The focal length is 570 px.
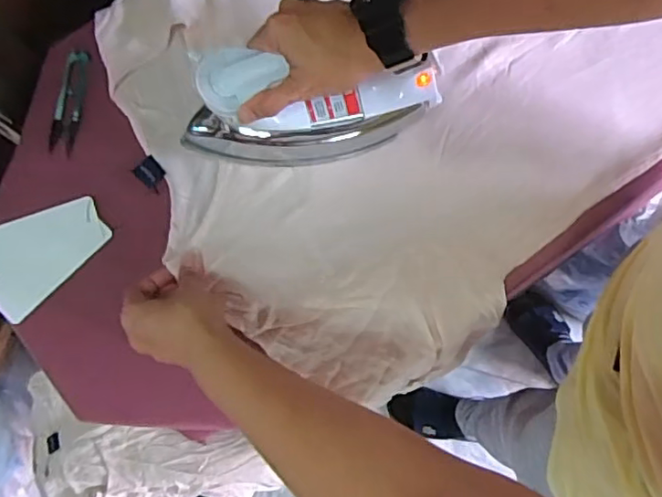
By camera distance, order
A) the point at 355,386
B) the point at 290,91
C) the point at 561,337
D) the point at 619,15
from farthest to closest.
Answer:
the point at 561,337 → the point at 355,386 → the point at 290,91 → the point at 619,15

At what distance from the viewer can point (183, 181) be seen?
55.4 centimetres

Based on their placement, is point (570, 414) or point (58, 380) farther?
point (58, 380)

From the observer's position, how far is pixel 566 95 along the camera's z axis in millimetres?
560

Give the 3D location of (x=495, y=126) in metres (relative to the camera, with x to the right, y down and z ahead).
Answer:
(0.164, -0.122, 0.560)

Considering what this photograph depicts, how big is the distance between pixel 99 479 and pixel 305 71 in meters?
0.664

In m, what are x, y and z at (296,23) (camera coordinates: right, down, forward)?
(-0.025, -0.165, 0.420)

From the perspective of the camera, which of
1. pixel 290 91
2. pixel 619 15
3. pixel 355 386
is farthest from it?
pixel 355 386

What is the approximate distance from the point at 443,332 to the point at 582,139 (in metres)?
0.241

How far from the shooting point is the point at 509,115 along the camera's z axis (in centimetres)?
56.0

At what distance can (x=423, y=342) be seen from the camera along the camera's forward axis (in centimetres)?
52.4

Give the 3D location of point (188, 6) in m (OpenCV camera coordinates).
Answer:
(-0.139, -0.237, 0.569)

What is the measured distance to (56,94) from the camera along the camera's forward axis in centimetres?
57.5

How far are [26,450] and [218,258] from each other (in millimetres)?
860

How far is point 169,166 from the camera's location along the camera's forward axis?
21.83 inches

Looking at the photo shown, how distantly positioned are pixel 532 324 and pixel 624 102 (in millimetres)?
786

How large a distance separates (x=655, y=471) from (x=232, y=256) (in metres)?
0.377

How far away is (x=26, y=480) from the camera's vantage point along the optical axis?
1.114 meters

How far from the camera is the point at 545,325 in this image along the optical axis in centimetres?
125.7

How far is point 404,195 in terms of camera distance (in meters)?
0.552

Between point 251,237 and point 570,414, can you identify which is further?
point 251,237

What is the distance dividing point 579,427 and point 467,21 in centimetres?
32.2
